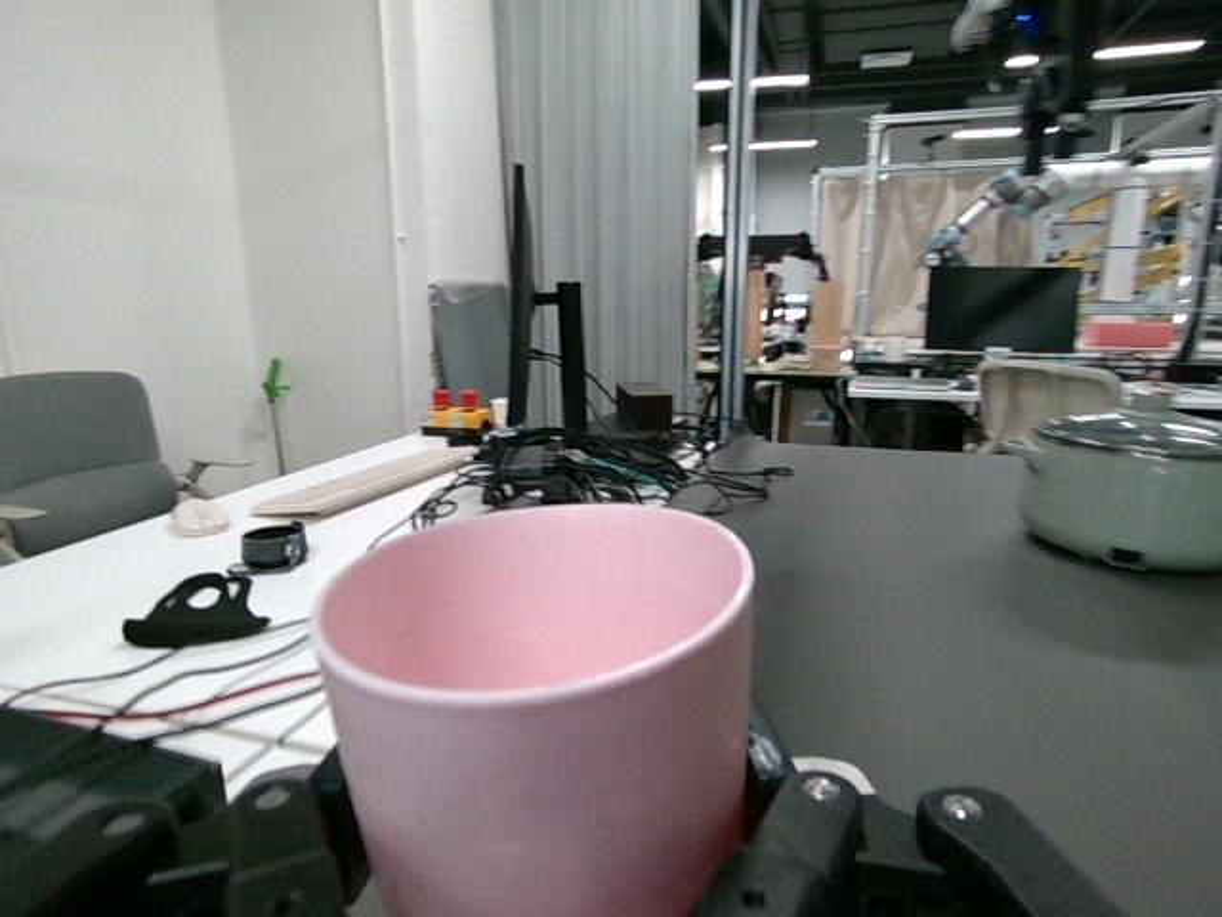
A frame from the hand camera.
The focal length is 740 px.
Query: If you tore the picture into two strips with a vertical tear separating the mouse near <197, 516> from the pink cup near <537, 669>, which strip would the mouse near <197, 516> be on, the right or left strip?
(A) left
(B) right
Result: A
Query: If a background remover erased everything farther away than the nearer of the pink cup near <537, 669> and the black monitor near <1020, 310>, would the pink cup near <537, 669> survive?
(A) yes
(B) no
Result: A
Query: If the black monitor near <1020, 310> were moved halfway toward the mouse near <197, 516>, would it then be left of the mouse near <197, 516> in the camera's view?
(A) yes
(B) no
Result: B
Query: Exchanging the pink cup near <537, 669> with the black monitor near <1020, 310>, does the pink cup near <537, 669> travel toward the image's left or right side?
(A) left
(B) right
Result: B
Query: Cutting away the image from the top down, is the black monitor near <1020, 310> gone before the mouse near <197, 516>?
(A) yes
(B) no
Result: A
